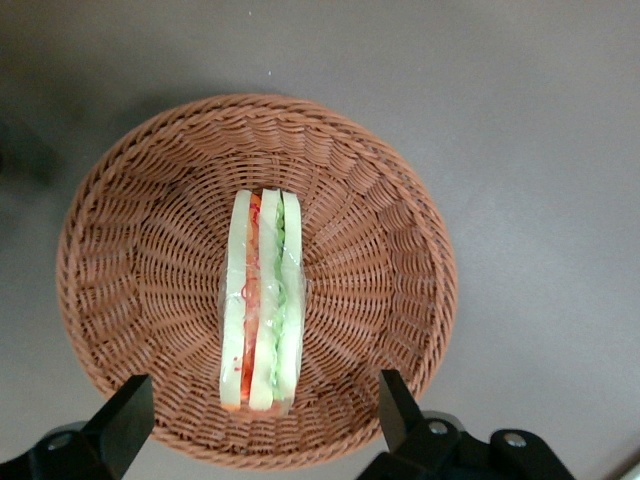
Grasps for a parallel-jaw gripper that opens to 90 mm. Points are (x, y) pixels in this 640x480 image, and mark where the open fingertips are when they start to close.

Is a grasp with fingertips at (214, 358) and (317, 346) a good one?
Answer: Yes

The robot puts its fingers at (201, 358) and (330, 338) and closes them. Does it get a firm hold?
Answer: Yes

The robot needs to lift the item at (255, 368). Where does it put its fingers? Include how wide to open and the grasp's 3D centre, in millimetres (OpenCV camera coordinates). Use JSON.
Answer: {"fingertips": [[208, 348], [322, 336]], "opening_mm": 75, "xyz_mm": [-37, 63, 250]}

